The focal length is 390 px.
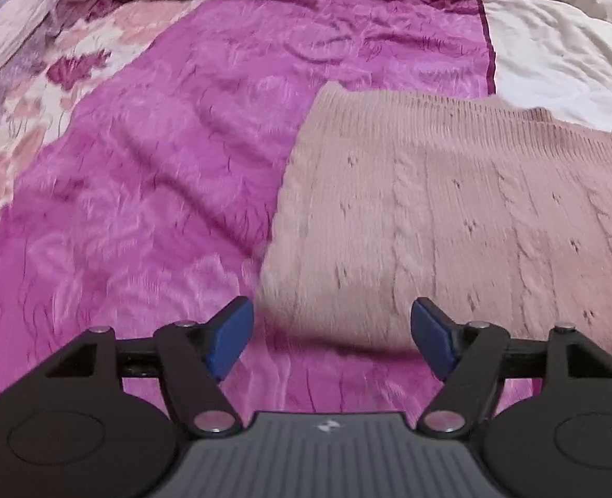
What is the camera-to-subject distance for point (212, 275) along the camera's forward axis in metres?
0.228

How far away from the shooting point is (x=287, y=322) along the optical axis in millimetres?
186

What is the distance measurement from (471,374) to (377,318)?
0.385 feet

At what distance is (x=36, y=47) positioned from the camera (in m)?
0.417

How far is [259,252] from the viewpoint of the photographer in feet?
0.789

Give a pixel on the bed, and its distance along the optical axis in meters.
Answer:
[175, 200], 0.267 meters

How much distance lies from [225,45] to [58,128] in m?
0.213

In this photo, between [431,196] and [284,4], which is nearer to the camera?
[431,196]

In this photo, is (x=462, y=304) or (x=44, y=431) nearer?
(x=44, y=431)

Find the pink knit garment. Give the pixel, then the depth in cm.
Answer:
[513,226], 22.3 cm

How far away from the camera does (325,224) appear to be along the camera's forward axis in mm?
223

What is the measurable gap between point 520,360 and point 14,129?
1.540 feet

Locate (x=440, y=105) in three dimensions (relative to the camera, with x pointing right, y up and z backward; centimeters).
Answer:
(11.8, 12.6, -31.2)

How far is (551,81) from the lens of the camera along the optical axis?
0.355 metres

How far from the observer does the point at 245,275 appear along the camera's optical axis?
0.231 meters

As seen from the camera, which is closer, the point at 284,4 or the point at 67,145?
the point at 67,145

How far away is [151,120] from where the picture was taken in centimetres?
31.8

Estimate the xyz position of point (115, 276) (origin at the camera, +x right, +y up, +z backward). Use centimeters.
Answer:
(-11.9, -1.9, -22.4)

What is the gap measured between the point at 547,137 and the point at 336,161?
196 mm
